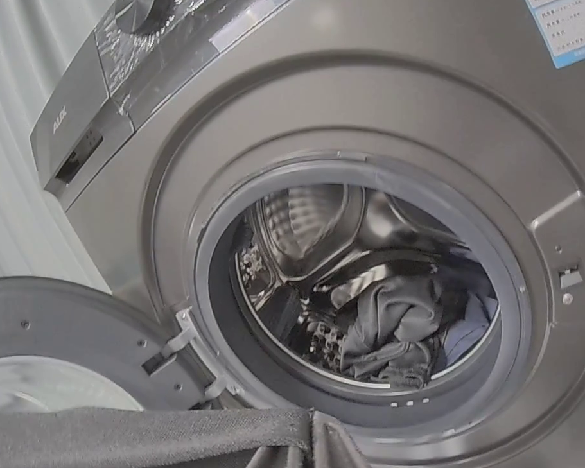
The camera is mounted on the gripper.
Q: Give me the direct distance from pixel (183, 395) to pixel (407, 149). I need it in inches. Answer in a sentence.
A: The vector from pixel (183, 395) to pixel (407, 149) has a length of 13.9 in.
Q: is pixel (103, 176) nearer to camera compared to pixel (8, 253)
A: Yes
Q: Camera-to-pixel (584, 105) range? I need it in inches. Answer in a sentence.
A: Looking through the camera, pixel (584, 105) is about 6.0 in away.
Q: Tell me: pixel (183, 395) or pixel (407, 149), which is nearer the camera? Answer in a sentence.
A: In this photo, of pixel (183, 395) and pixel (407, 149), the one closer to the camera is pixel (407, 149).
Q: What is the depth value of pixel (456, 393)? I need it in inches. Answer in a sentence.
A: Measured from the camera, pixel (456, 393) is 12.1 in away.
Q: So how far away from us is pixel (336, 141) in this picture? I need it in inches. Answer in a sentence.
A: The distance between the camera and pixel (336, 141) comes out to 9.2 in.
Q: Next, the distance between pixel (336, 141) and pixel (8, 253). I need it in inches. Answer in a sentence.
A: distance from pixel (336, 141) to pixel (8, 253) is roughly 88.7 in
